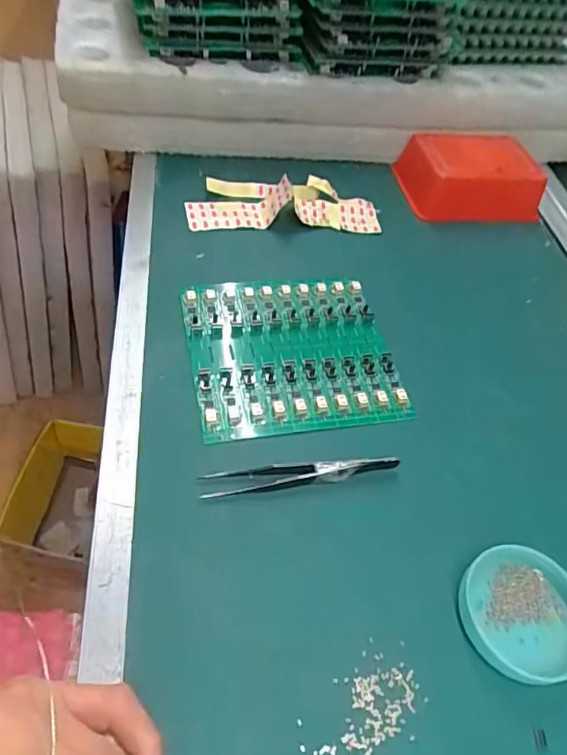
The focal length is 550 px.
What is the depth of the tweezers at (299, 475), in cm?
31.6
